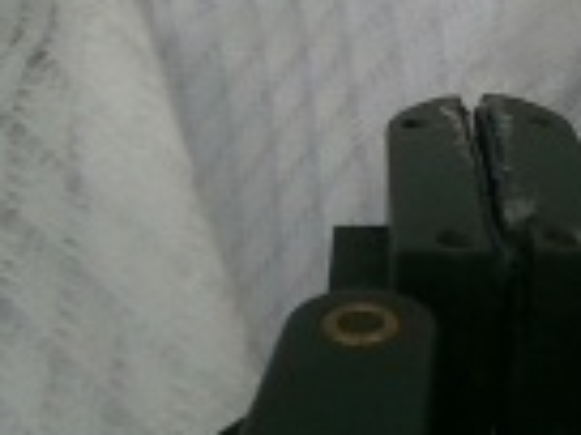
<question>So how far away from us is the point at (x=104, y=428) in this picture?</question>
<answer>Approximately 11 cm</answer>
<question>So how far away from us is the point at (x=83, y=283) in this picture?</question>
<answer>Approximately 12 cm</answer>
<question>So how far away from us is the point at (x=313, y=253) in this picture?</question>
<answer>Approximately 11 cm</answer>
